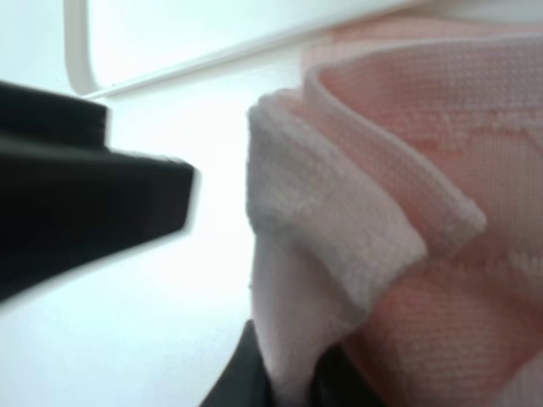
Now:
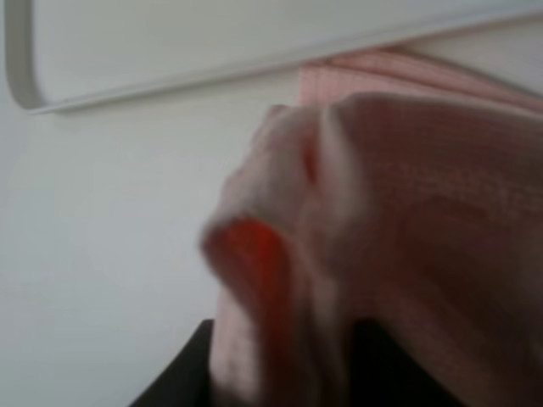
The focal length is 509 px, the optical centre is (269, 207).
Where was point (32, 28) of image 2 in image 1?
[86, 24]
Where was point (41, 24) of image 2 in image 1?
[93, 20]
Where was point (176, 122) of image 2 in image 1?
[198, 103]
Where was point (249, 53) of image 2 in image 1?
[251, 38]
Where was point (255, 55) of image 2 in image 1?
[256, 39]
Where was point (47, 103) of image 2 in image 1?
[99, 91]
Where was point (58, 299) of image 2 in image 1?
[114, 263]
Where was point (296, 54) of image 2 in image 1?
[286, 37]
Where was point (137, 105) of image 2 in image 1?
[168, 89]
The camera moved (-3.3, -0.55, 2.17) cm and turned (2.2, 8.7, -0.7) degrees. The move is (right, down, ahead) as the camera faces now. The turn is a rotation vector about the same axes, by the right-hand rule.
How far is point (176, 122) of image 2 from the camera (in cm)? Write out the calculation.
Match in image 1: (198, 103)
Lens distortion: small
With the camera's turn undone = (198, 103) rotated by (-2.2, -8.7, 0.7) degrees = (119, 119)
Disparity in x = 119 - 176 = -57 px
Pixels from centre = 119 - 269 = -150 px
Depth = (focal length · move right - pixels from centre · move ahead) / disparity = (509 · (-3.3) - (-150) · 2.17) / (-57) = (-1679.7 - (-325.5)) / (-57) = -1354.2 / (-57) = 23.8 cm
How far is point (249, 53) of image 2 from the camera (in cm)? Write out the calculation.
Match in image 1: (251, 38)
Lens distortion: small
With the camera's turn undone = (251, 38) rotated by (-2.2, -8.7, 0.7) degrees = (175, 56)
Disparity in x = 175 - 249 = -74 px
Pixels from centre = 175 - 269 = -94 px
Depth = (focal length · move right - pixels from centre · move ahead) / disparity = (509 · (-3.3) - (-94) · 2.17) / (-74) = (-1679.7 - (-203.98)) / (-74) = -1475.72 / (-74) = 19.9 cm
